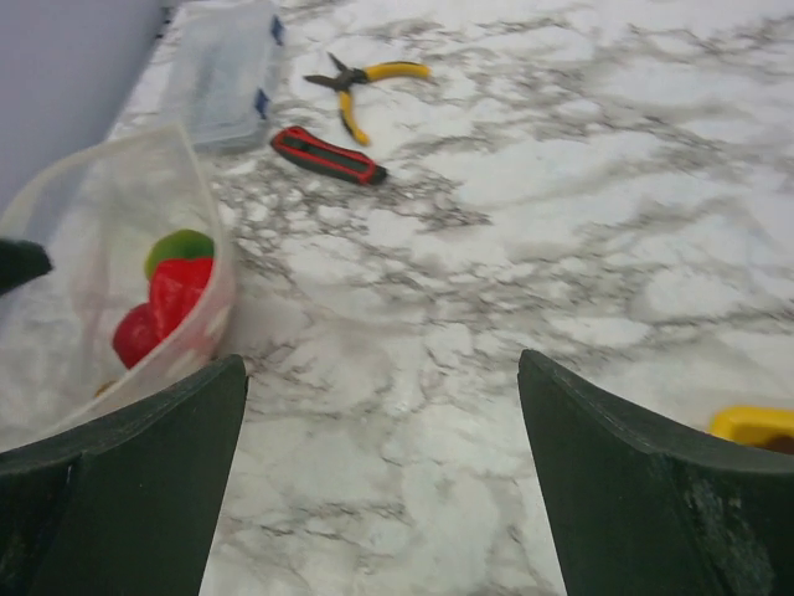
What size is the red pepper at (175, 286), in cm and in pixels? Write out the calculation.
True size ≈ 6.2 cm
Opposite edges: (155, 328), (189, 259)
Size in pixels = √((189 − 155)² + (328 − 259)²) = 77 px
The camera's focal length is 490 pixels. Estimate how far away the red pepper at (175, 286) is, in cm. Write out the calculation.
Distance = focal length × true size ÷ size in pixels = 490 × 6.2 ÷ 77 = 39.5 cm
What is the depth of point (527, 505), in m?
0.359
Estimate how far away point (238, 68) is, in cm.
58.5
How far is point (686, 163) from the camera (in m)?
0.423
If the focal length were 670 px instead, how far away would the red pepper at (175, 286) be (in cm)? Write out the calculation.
Distance = focal length × true size ÷ size in pixels = 670 × 6.2 ÷ 77 = 53.9 cm
